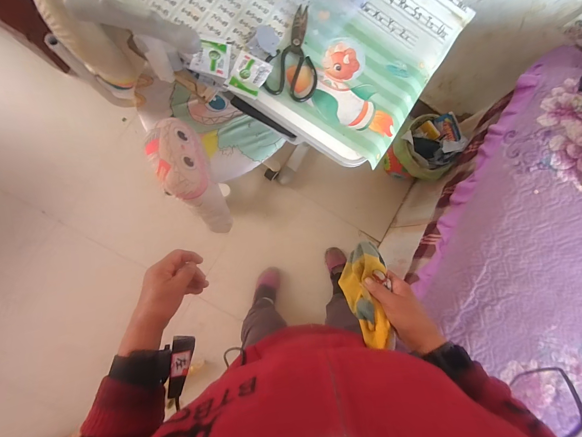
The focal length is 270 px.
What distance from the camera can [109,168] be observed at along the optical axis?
1101 millimetres

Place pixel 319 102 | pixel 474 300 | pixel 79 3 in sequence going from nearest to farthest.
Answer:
pixel 79 3 < pixel 319 102 < pixel 474 300

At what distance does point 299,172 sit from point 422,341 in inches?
36.30

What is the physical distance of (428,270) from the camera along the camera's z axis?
0.700 meters

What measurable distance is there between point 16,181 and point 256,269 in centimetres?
98.6

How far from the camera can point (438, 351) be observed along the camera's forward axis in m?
0.344

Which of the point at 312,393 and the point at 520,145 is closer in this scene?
the point at 312,393

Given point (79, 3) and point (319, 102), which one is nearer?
point (79, 3)

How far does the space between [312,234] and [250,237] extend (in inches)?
10.78

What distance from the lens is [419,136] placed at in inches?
44.49

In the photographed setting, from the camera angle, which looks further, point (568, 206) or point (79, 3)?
point (568, 206)

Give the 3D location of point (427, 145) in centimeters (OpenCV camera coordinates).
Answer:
(52.7, -27.9, 103.0)

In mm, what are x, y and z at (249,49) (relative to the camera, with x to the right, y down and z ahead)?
(-82, -334, 529)

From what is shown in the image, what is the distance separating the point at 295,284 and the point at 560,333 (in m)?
0.820

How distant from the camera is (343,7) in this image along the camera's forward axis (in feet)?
1.894

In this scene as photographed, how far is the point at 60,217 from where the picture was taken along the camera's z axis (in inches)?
42.06

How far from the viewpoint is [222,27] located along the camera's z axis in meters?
0.527

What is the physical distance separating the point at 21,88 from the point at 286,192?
108.8 cm

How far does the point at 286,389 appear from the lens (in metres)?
0.195

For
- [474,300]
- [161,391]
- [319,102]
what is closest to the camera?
[161,391]

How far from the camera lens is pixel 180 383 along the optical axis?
35.2 centimetres

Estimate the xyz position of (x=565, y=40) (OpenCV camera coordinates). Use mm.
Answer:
(794, -514, 774)

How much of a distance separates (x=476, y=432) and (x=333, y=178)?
3.710ft
